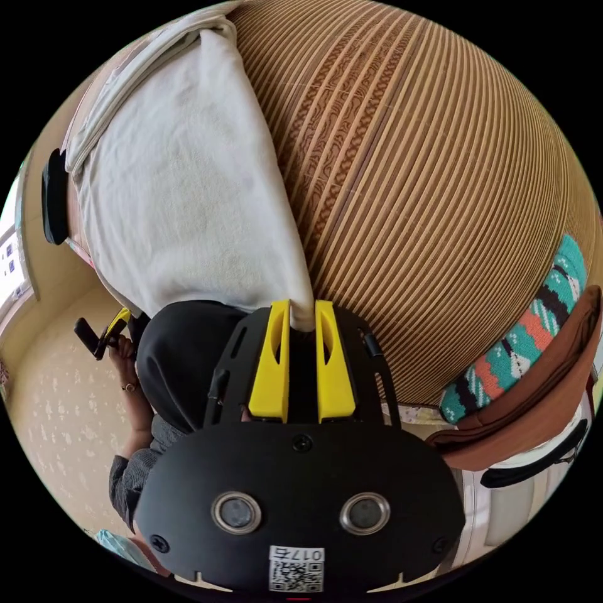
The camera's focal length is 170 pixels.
- Depth reading at the surface at (312, 264), in cm?
= 12.3
- From where this photo was taken, how far away is the surface at (287, 181), in cm?
= 8.9
- In three-dimensional space, how far apart are the surface at (312, 264) and the surface at (287, 181), in cm?
= 5.8
